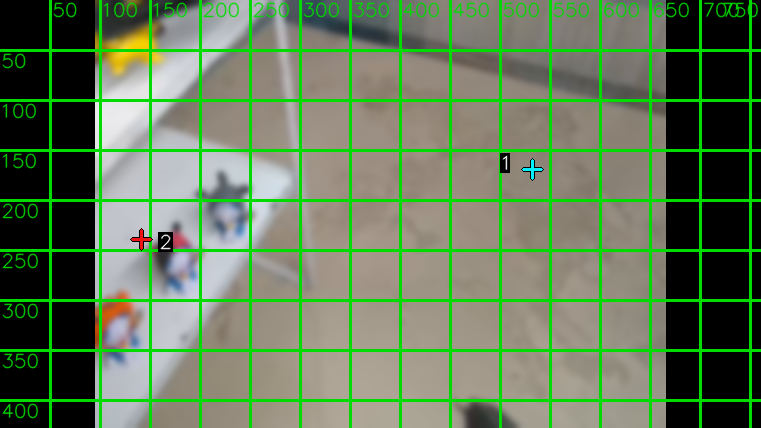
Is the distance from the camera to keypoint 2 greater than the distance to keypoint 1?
no
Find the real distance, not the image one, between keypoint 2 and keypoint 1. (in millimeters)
483 mm
